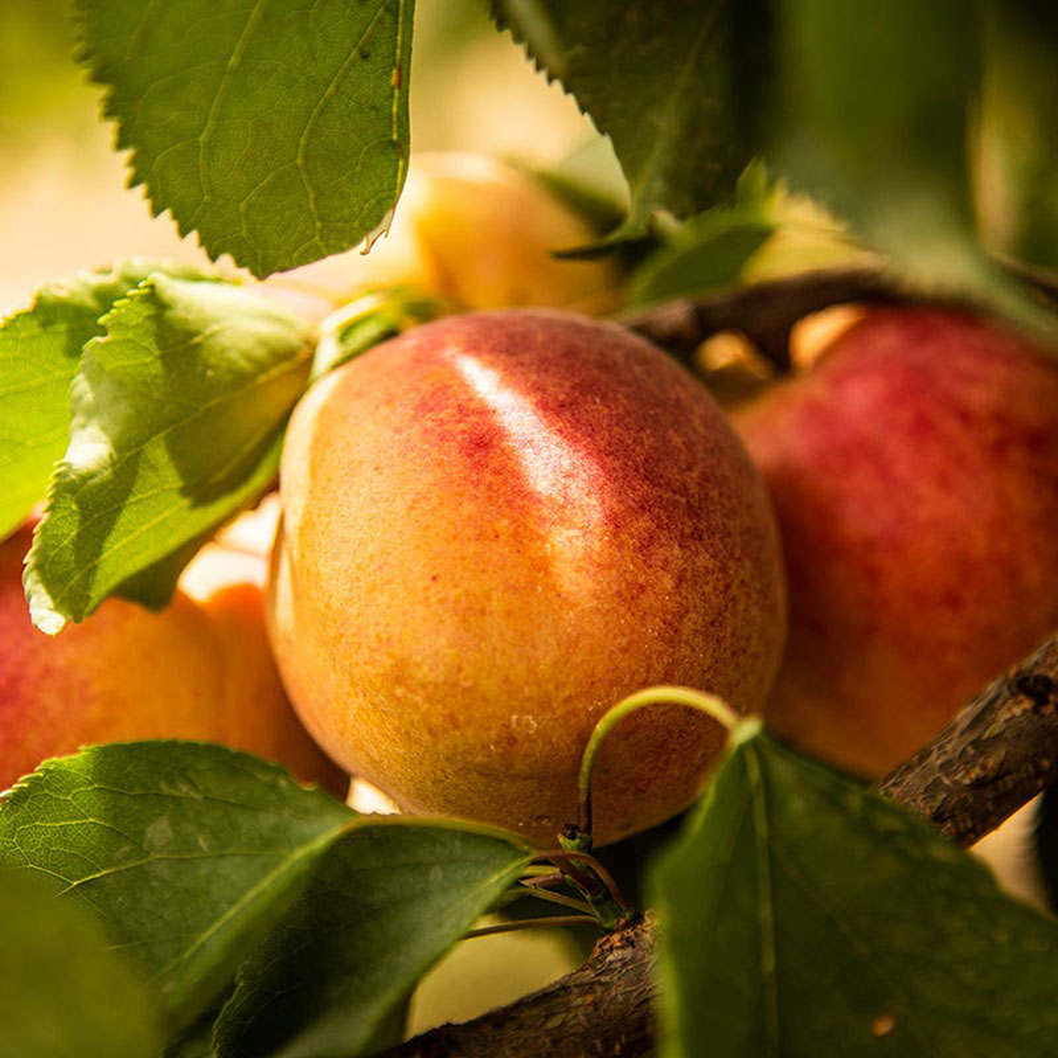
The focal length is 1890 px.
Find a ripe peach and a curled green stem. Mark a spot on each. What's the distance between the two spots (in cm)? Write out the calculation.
Ripe peach: at (520, 568), depth ≈ 17.4 cm
Curled green stem: at (634, 706), depth ≈ 17.0 cm
Difference in the image plane ≈ 1.6 cm
Depth difference = 17.4 - 17.0 = 0.4 cm
Distance = sqrt(difference in the image plane^2 + depth difference^2) = sqrt(1.6^2 + 0.4^2) = 1.6 cm
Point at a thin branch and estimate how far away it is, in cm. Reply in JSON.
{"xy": [758, 310], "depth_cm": 24.0}
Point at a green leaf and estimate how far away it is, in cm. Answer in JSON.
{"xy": [164, 442], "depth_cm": 18.9}
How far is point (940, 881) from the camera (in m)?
0.152
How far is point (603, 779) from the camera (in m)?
0.182
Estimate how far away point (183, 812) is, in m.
0.175
